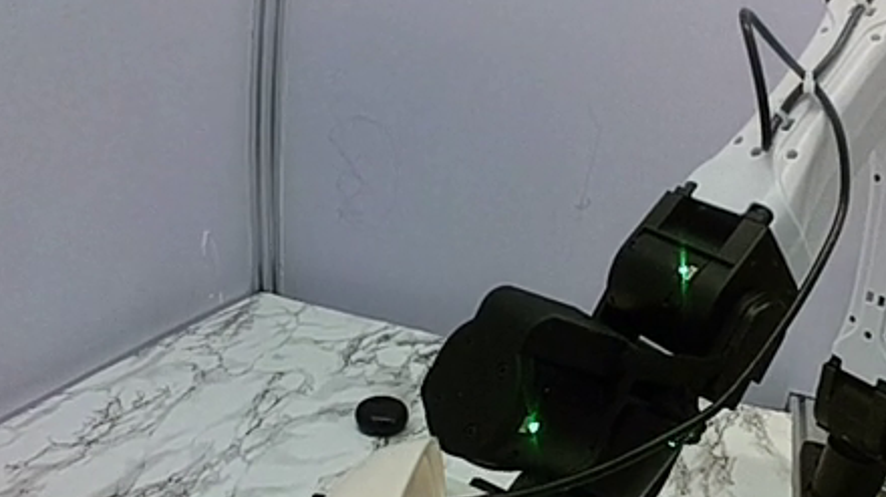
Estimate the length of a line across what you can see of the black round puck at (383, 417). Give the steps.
True size: about 4.8 cm
Opposite edges: (355, 417), (407, 417)
Size in pixels = 407 - 355 = 52 px
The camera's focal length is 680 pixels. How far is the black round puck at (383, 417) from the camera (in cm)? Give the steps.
Distance = focal length * true size / size in pixels = 680 * 4.8 / 52 = 62.8 cm
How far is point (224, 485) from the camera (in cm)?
50.5
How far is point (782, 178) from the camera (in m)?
0.29
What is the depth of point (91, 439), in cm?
53.1
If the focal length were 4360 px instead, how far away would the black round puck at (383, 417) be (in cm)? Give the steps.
Distance = focal length * true size / size in pixels = 4360 * 4.8 / 52 = 402.5 cm
